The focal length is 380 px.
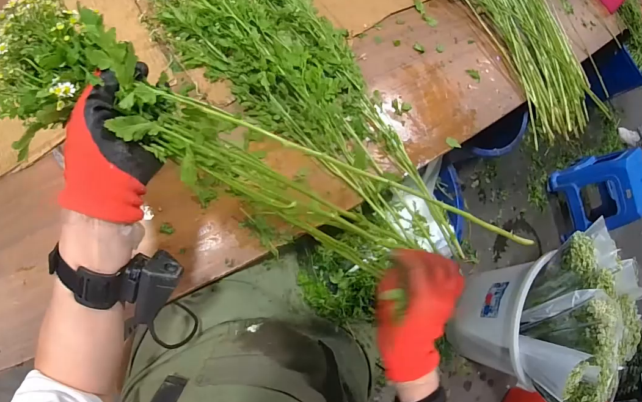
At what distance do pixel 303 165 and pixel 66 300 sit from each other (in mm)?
399

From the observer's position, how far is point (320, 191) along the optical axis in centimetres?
57.8

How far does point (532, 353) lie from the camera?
0.915m

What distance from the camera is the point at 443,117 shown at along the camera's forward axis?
66.3 centimetres

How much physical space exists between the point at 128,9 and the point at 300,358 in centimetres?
62.1

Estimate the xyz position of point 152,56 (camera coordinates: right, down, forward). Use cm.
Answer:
(-26.5, -23.0, 52.4)

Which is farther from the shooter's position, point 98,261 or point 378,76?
point 378,76

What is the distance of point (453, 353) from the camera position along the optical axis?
54.00 inches

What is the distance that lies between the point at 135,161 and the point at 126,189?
2.3cm

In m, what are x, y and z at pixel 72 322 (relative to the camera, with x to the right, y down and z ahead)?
(-0.199, 0.105, 0.248)

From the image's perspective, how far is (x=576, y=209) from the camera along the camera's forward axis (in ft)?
5.140

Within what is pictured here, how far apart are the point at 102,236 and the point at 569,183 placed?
6.224ft

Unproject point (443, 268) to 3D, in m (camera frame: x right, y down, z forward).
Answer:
(0.135, 0.073, 0.389)

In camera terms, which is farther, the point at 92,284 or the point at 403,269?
the point at 403,269

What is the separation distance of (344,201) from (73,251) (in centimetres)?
41.5

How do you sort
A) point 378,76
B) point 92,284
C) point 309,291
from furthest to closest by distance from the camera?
point 309,291 > point 378,76 > point 92,284

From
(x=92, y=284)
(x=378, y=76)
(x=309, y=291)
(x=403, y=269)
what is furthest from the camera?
(x=309, y=291)

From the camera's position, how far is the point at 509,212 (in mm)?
1625

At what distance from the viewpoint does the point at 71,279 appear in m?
0.242

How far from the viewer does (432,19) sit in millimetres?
707

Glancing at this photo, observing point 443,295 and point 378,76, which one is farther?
point 378,76

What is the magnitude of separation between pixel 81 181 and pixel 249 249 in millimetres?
320

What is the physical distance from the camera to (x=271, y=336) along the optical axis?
0.499 metres
